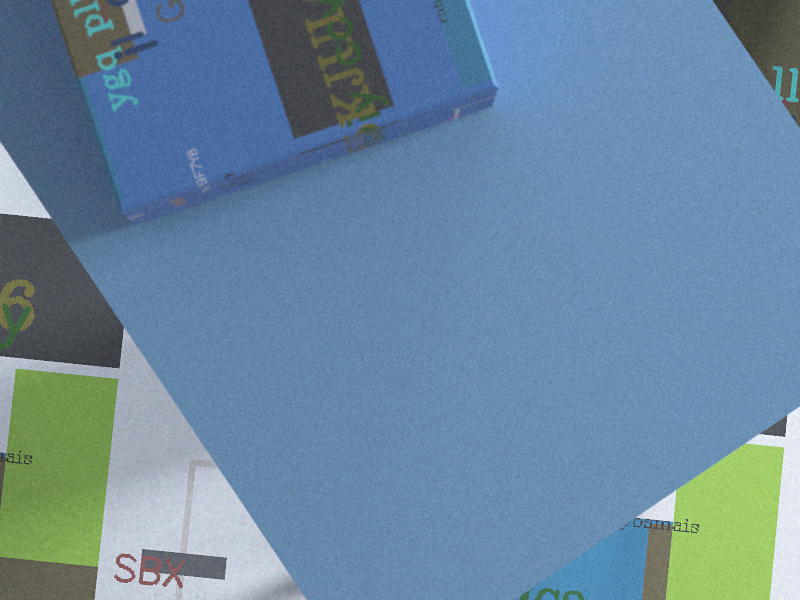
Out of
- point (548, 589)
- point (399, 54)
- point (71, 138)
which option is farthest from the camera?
point (548, 589)

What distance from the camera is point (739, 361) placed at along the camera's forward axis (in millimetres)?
578

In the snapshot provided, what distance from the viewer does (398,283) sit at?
0.579 m

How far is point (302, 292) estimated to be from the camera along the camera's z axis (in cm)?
57.9

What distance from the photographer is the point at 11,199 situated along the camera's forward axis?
1188mm

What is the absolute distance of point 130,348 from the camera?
1.185 meters

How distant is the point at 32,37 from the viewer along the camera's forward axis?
0.582 metres

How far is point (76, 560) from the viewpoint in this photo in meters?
1.180

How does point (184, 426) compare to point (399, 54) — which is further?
point (184, 426)

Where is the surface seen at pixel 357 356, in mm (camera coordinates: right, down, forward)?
(-10, 13, 578)

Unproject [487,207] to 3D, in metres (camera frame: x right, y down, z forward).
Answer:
(0.021, -0.022, 0.580)

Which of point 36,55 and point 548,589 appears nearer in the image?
point 36,55

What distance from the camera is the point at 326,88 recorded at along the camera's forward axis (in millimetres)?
544

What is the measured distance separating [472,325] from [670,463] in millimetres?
57

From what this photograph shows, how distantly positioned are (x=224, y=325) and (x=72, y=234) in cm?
4.2

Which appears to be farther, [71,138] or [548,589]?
[548,589]

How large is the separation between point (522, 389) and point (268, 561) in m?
0.618

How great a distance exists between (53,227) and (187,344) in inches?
24.50

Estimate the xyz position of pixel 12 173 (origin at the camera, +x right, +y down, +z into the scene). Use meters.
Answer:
(-0.190, -0.062, 1.188)

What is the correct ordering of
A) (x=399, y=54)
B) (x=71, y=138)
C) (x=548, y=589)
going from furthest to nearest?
1. (x=548, y=589)
2. (x=71, y=138)
3. (x=399, y=54)

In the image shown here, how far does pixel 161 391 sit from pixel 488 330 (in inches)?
24.48

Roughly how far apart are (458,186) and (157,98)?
0.260 ft

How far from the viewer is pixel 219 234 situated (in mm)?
579
